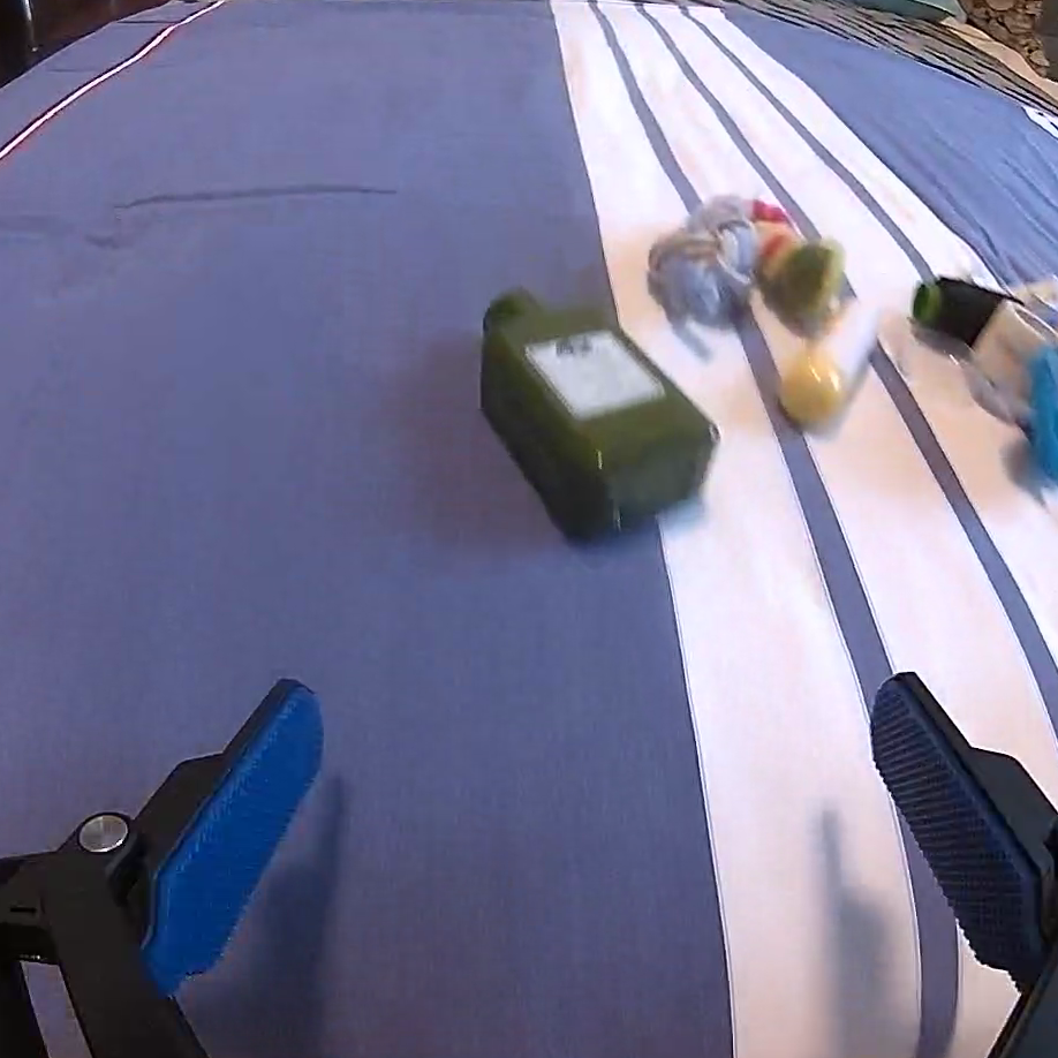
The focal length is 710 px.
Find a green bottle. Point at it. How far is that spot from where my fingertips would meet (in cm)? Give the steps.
Where the fingertips would meet: pixel (604, 675), depth ≈ 13.1 cm
Green bottle: pixel (590, 418), depth ≈ 16.9 cm
Ahead = object depth - fingertip depth = 16.9 - 13.1 = 3.8 cm
Right of the fingertips ≈ -0.3 cm
Down from the fingertips ≈ -5.2 cm
Distance = sqrt(ahead^2 + right^2 + down^2) = sqrt(3.8^2 + (-0.3)^2 + (-5.2)^2) = 6.4 cm
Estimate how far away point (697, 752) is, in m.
0.14
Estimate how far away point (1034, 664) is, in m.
0.16
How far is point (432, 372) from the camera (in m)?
0.21
